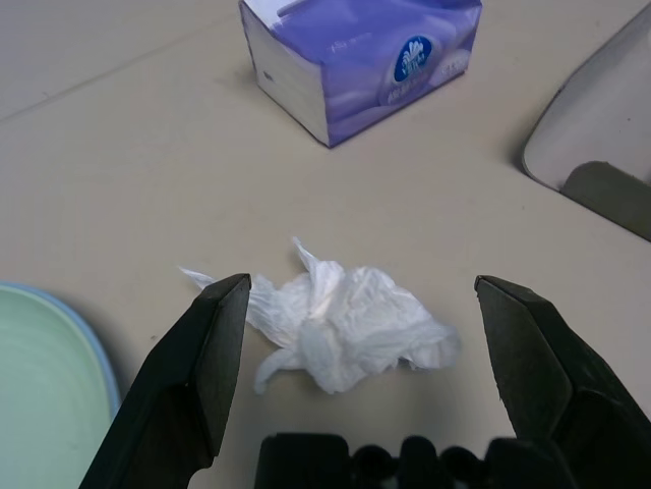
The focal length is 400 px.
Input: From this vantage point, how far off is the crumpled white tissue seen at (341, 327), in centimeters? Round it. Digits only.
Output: 16
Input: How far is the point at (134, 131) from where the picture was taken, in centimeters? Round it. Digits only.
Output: 27
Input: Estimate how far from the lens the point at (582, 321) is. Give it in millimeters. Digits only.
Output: 167
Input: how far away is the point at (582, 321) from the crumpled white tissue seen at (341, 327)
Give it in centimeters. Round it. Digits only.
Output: 10
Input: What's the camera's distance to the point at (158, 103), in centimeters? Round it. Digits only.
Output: 29
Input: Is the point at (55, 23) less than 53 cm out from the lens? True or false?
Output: True
